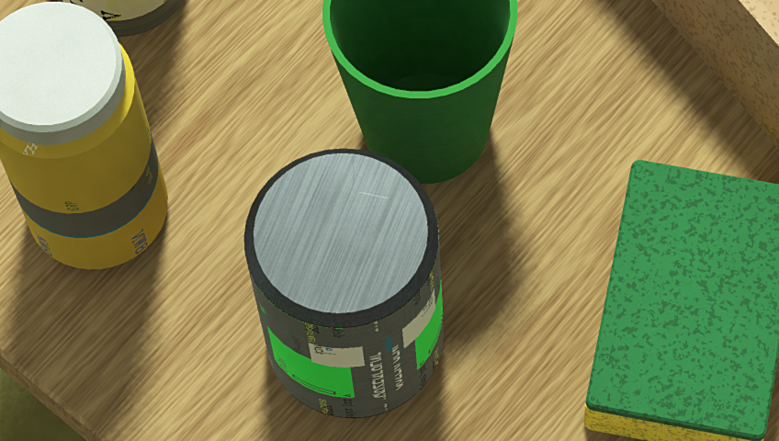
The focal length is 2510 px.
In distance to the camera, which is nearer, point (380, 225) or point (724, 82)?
point (380, 225)

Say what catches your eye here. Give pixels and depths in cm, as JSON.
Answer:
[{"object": "jar", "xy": [77, 137], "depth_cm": 95.4}]

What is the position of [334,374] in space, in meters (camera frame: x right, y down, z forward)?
(-0.021, 0.060, 0.985)

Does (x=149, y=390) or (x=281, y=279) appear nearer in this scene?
(x=281, y=279)

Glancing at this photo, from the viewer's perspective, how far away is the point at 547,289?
1055mm

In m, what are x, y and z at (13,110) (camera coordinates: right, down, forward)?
(-0.142, -0.041, 0.947)

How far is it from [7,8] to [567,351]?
0.296 meters

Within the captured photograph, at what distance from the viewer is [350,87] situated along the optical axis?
1.005 meters

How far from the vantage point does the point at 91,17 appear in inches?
37.87

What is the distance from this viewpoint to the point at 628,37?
1102 mm

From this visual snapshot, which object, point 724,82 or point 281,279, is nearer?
point 281,279

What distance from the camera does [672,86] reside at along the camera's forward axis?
1092 mm

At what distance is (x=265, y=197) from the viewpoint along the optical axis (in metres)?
0.956

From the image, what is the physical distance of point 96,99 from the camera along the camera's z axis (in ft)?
3.109

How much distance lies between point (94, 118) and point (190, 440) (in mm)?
157

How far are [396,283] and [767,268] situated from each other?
0.172m

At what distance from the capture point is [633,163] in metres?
1.044

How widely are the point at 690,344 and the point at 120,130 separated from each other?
24.4 centimetres
